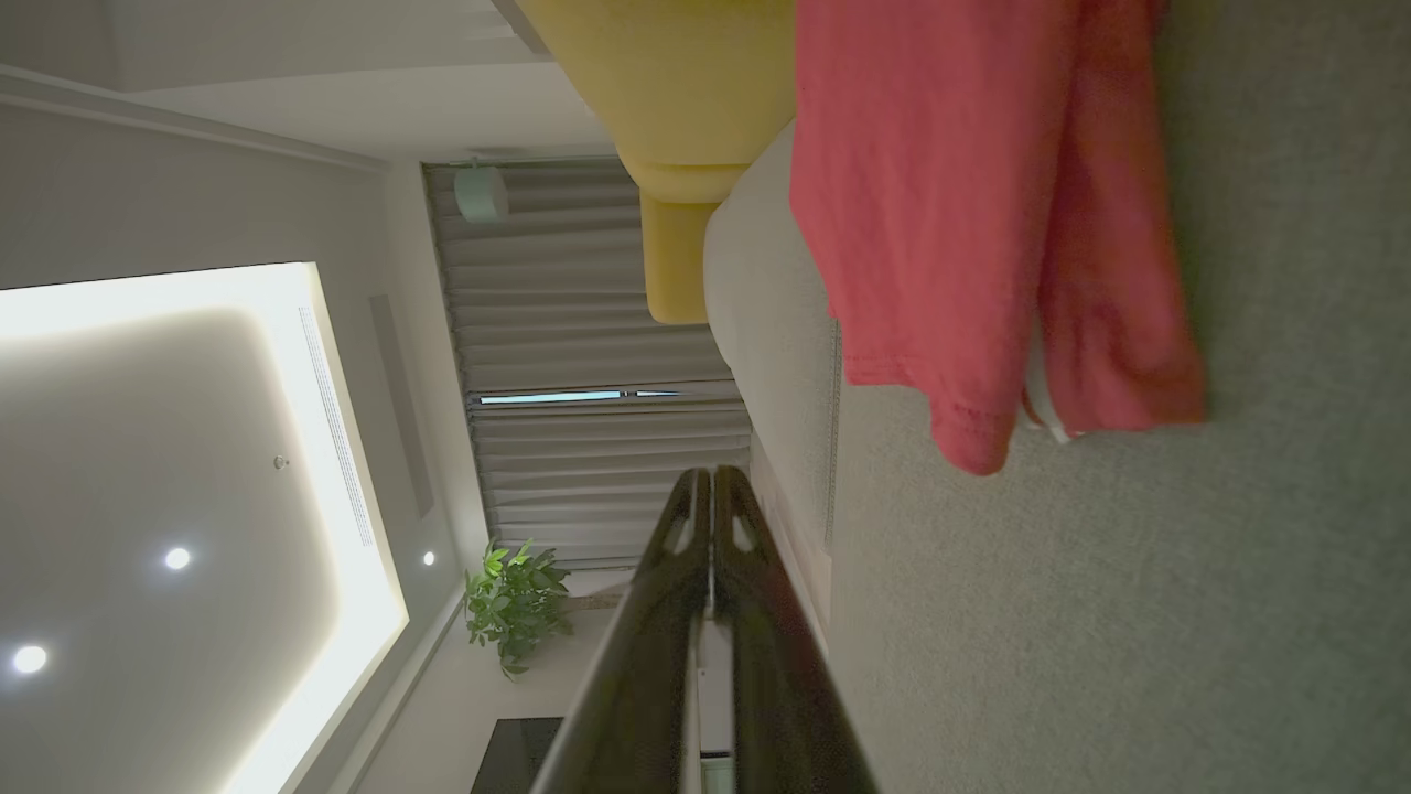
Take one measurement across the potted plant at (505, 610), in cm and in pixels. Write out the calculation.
Actual size ≈ 69.3 cm
Edge pixels: (470, 638), (558, 568)
Apparent size = √((558 - 470)² + (638 - 568)²) = 112 px
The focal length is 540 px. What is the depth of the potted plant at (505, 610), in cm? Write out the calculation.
Depth = focal length × actual size / apparent size = 540 × 69.3 / 112 = 334.1 cm
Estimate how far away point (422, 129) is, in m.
2.29
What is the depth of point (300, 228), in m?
2.56
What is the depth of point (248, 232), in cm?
224.2
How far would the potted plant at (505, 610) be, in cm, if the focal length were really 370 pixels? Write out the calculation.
Depth = focal length × actual size / apparent size = 370 × 69.3 / 112 = 228.9 cm
